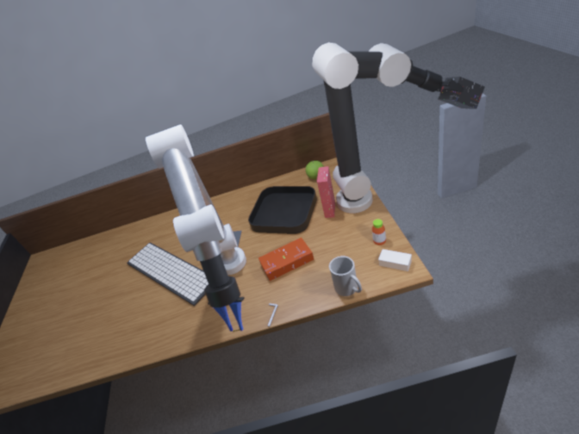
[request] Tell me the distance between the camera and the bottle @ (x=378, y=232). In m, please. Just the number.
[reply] 1.35
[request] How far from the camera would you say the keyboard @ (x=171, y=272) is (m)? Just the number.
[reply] 1.49
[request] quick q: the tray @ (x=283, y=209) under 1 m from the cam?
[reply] no
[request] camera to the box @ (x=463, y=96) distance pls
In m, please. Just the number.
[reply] 1.39
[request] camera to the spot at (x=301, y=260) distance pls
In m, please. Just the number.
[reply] 1.38
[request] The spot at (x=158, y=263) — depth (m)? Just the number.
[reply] 1.55
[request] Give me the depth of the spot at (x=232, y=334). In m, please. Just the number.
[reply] 1.25
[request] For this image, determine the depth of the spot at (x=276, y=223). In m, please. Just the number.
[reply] 1.59
